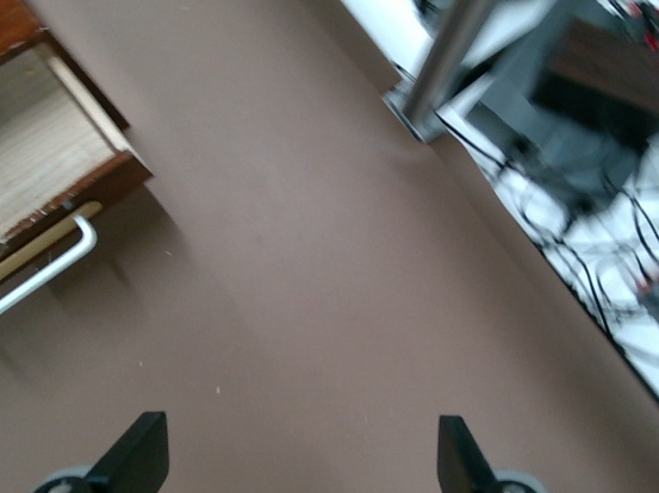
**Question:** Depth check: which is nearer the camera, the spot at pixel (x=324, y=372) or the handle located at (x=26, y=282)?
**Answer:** the handle located at (x=26, y=282)

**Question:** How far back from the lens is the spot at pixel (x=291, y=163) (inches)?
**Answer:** ~25.2in

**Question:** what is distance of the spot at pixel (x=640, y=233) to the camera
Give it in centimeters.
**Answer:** ~57.9cm

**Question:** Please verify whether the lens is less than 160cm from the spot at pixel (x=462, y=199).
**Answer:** yes

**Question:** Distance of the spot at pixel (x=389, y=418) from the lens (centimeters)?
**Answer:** ~59.2cm

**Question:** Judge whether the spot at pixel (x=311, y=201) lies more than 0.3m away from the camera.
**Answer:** yes

